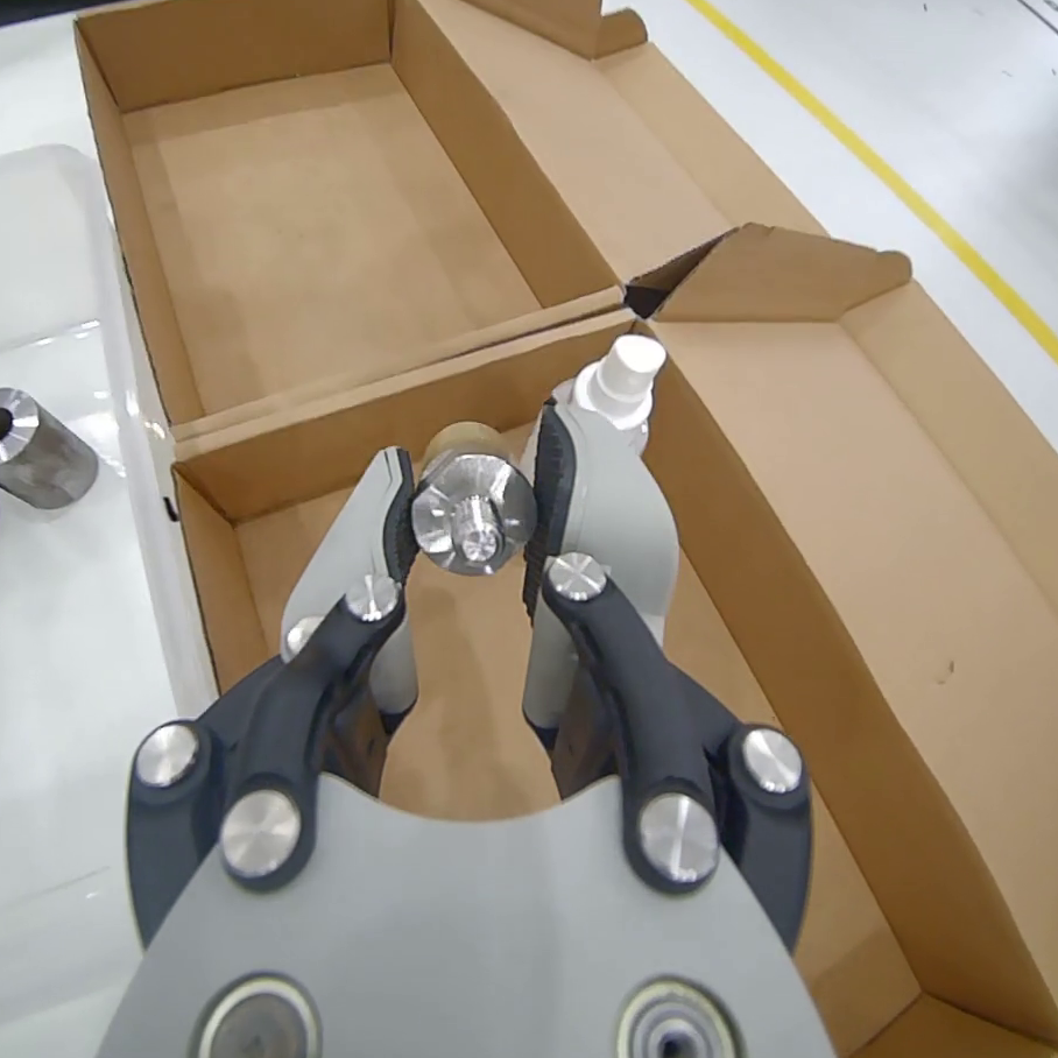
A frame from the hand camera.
The vector from the upright white bottle at (619, 380) to the metal fitting at (463, 526) has a length of 7.7 centimeters.
The depth of the upright white bottle at (619, 380) is 16.5 centimeters.
The distance between the lens and the metal fitting at (463, 526) is 11.2 centimeters.
In reality, the metal fitting at (463, 526) is 2.5 centimeters wide.
